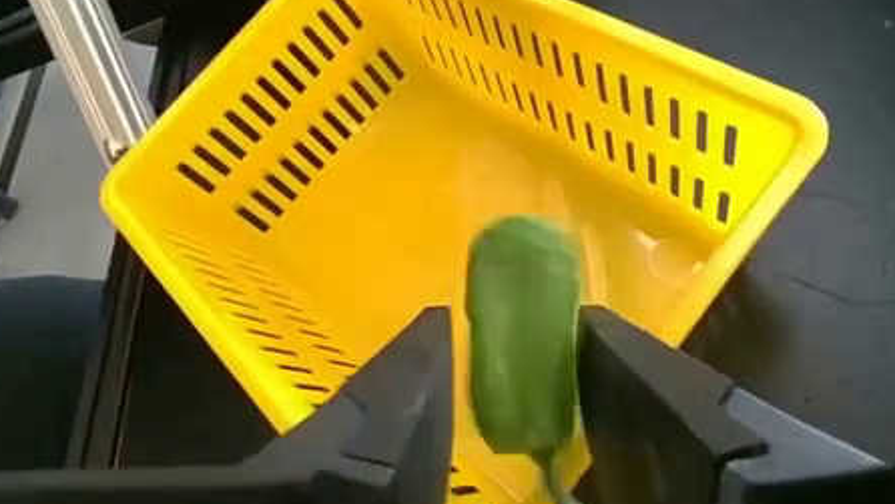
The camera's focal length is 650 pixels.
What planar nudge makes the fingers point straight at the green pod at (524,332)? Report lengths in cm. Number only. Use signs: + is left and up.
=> 0.1, 0.4
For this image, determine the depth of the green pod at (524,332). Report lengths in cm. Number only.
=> 10.1
